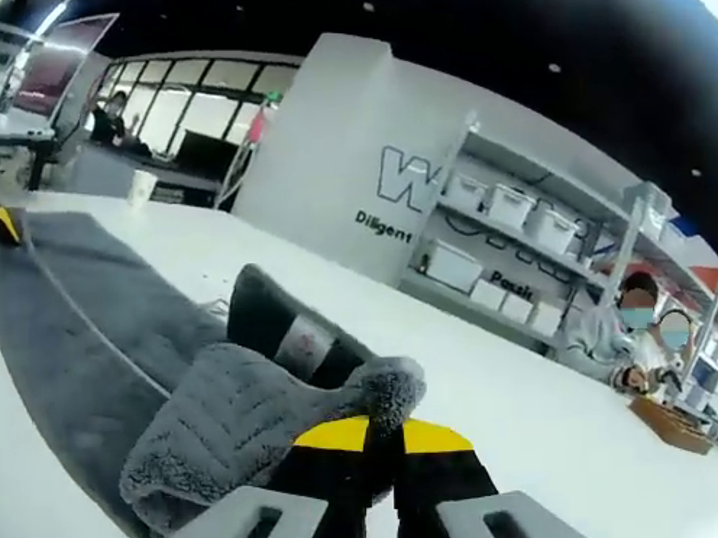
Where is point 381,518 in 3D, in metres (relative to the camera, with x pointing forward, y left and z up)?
(0.148, -0.012, -0.160)

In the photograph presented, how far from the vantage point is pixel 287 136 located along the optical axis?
261.2cm

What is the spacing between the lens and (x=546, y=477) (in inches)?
8.97

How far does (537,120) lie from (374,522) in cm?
309.2

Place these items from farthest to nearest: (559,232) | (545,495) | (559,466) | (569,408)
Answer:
(559,232)
(569,408)
(559,466)
(545,495)

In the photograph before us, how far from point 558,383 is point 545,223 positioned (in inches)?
59.75

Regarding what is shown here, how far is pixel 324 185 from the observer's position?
266.4 centimetres

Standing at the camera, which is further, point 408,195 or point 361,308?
point 408,195

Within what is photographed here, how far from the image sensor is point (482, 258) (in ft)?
8.155

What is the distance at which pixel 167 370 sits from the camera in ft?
0.643

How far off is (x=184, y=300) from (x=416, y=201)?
244.8cm

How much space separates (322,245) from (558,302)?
6.938 feet

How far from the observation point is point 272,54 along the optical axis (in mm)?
3140

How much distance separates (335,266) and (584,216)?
2.527 meters

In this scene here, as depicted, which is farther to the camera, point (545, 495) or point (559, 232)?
point (559, 232)

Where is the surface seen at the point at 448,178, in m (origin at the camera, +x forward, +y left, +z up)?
(2.080, -0.635, 0.656)

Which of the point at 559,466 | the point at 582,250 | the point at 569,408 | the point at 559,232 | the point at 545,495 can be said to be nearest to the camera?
the point at 545,495

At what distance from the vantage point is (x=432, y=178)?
99.70 inches

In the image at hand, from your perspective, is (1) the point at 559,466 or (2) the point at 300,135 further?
(2) the point at 300,135

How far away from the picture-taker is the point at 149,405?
0.158 metres

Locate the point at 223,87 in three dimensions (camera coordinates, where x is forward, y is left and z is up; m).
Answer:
(3.353, 1.866, 2.477)

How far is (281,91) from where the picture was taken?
3221mm

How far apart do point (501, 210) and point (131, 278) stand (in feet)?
6.609
